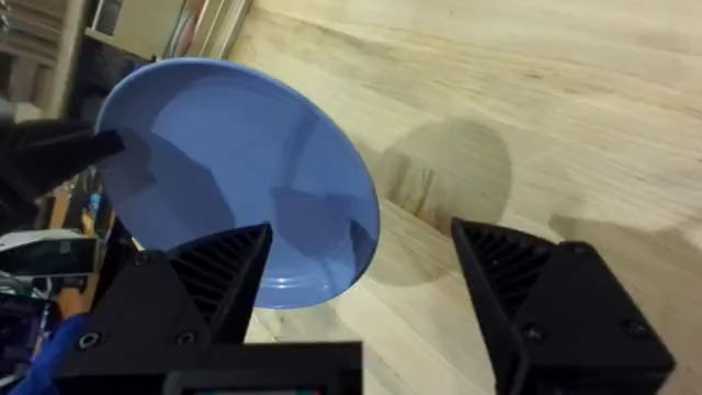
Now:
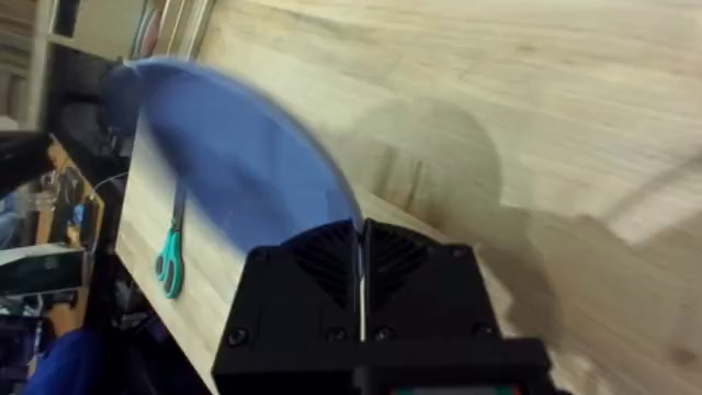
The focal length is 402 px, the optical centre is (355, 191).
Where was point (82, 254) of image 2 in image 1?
[96, 241]
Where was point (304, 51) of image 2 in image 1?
[329, 62]
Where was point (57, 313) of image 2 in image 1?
[66, 297]
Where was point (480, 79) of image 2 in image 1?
[491, 100]
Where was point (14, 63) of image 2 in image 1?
[44, 53]
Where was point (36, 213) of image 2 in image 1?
[52, 199]
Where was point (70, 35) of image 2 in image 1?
[110, 33]
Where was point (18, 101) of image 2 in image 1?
[42, 90]
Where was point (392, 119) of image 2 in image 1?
[408, 130]
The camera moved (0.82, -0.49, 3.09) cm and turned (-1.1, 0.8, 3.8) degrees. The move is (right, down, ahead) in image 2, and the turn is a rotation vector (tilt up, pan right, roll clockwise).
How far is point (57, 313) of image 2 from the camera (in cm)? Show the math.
Match in image 1: (66, 297)
Lens distortion: small
With the camera's turn undone = (66, 297) rotated by (1.1, -0.8, -3.8) degrees = (66, 309)
Shift in x = 66 - 57 = 9 px, too small to triangulate
Depth: about 153.0 cm
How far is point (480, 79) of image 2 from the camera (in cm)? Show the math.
Match in image 1: (491, 100)
Lens distortion: small
With the camera's turn undone = (491, 100) rotated by (1.1, -0.8, -3.8) degrees = (479, 84)
Shift in y = 84 - 79 = 5 px, too small to triangulate
Depth: about 30.1 cm
